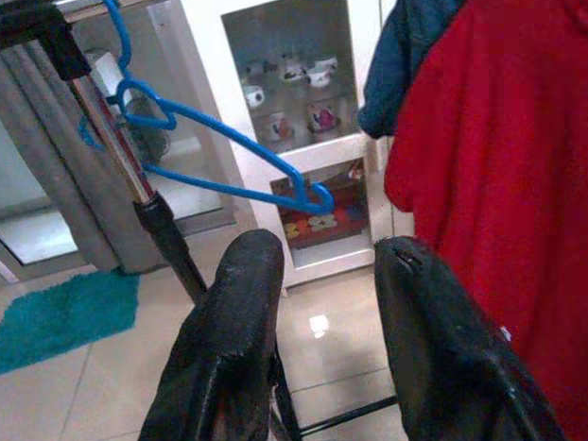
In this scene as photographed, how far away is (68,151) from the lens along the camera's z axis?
1034 mm

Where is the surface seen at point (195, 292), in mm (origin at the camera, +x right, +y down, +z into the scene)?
(-114, 83, 446)

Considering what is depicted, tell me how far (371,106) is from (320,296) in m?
0.78

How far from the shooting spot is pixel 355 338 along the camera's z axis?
1043 millimetres

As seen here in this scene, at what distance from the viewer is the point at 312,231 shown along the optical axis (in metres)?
1.20

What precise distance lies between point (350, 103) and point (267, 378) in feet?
3.05

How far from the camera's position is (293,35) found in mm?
802

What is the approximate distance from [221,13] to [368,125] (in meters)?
0.41

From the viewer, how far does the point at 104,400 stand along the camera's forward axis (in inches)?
40.90

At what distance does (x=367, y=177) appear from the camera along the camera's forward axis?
97.2 centimetres

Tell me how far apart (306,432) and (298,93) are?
2.604 feet

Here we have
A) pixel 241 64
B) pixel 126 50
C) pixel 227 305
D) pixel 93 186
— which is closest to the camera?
pixel 227 305

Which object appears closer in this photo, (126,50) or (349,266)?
(126,50)

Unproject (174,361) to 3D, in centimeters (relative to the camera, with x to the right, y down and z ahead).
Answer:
(-2.0, 2.3, 6.3)

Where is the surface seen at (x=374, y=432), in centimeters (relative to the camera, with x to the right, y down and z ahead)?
(18.1, 47.5, 85.3)

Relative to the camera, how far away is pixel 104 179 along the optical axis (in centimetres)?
109.5

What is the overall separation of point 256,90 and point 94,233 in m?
0.69

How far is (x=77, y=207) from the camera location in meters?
1.12

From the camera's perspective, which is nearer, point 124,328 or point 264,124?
point 264,124

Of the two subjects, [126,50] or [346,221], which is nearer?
[126,50]

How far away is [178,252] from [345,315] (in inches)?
30.81

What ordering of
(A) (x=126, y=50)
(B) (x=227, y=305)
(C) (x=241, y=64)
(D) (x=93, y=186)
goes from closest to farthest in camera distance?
1. (B) (x=227, y=305)
2. (A) (x=126, y=50)
3. (C) (x=241, y=64)
4. (D) (x=93, y=186)

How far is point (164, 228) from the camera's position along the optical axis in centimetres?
38.9
